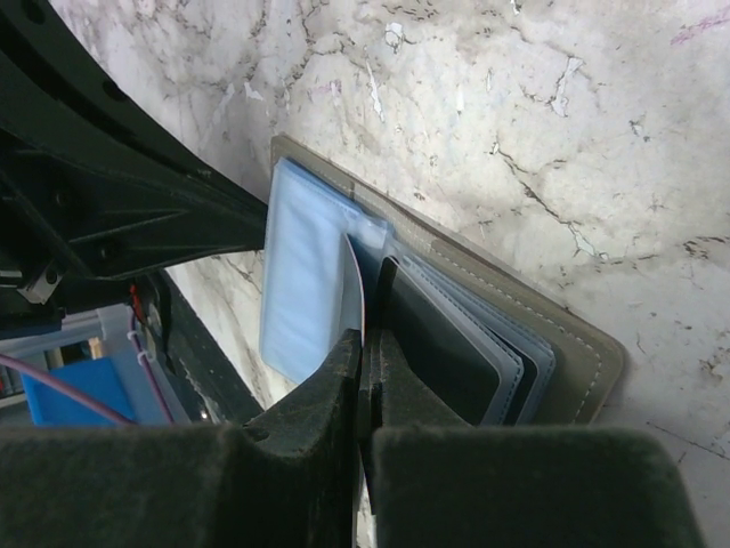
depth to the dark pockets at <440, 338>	139 millimetres.
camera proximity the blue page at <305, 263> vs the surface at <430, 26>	The surface at <430, 26>.
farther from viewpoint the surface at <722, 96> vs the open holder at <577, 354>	The open holder at <577, 354>.
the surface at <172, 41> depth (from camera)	283 millimetres.
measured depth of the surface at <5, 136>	169 millimetres.
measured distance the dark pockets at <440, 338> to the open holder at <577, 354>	39 millimetres.
